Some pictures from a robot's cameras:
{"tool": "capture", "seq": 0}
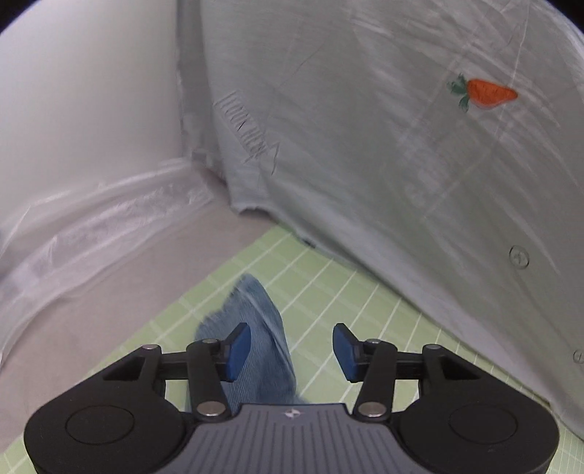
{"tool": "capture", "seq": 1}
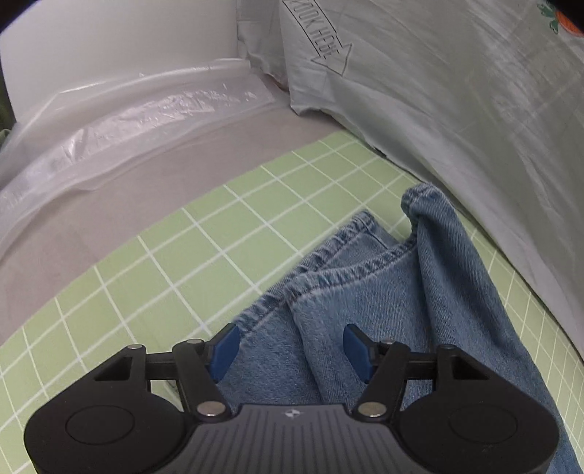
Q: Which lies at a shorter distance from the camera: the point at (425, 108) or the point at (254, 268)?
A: The point at (254, 268).
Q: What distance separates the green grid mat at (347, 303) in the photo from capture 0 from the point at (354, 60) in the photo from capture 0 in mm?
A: 296 mm.
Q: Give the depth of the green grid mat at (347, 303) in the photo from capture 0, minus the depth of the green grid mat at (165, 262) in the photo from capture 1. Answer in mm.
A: 149 mm.
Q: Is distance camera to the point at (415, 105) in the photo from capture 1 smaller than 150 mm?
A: No.
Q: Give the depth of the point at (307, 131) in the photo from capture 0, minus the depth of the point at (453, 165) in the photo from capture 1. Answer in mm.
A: 61 mm.
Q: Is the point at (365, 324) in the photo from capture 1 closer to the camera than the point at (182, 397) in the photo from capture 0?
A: Yes.
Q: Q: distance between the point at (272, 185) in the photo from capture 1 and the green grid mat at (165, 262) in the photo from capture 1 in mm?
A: 124 mm.
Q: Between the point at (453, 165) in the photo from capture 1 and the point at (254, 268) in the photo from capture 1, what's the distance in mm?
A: 256 mm.
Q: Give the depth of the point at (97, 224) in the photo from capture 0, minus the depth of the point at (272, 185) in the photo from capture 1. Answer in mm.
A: 68 mm.
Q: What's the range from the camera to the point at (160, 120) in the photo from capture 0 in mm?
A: 399 mm.
